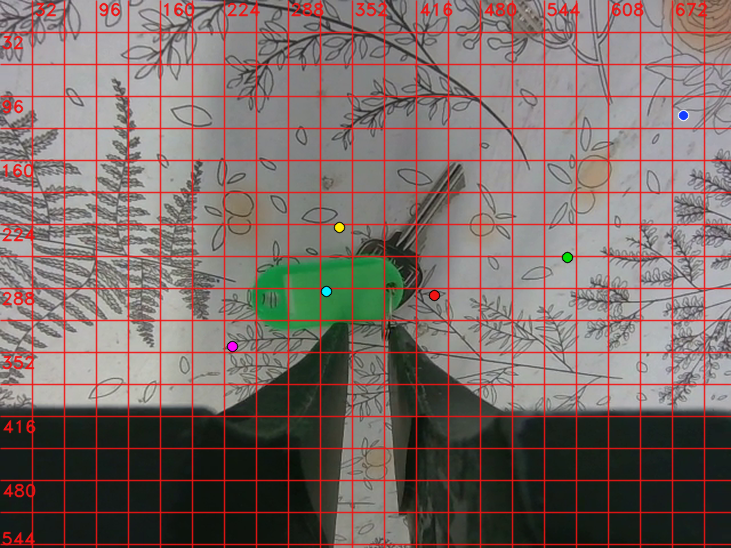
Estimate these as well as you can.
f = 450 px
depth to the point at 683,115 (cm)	14.9
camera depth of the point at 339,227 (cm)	14.1
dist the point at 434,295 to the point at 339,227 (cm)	4.1
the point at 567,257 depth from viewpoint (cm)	15.9
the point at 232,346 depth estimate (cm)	14.8
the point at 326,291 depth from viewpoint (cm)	14.0
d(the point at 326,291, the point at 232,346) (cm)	3.8
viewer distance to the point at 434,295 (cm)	15.4
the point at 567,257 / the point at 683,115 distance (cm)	6.0
